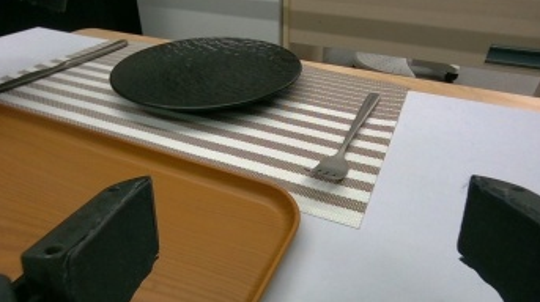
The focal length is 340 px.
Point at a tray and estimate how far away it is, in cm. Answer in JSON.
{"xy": [30, 164], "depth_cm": 26.4}
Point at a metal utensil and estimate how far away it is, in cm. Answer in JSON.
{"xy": [27, 77], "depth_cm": 40.6}
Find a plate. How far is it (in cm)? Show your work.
Location: (194, 74)
Edge pixels: (110, 74), (298, 74)
Size in pixels = 298 − 110 = 188 px
Physical size ≈ 19.9 cm
Distance = focal length × physical size ÷ size in pixels = 340 × 19.9 ÷ 188 = 36.0 cm
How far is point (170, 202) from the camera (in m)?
0.232
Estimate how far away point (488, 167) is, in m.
0.271
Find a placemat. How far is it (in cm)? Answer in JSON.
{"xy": [268, 139], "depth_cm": 30.3}
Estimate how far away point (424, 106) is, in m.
0.357
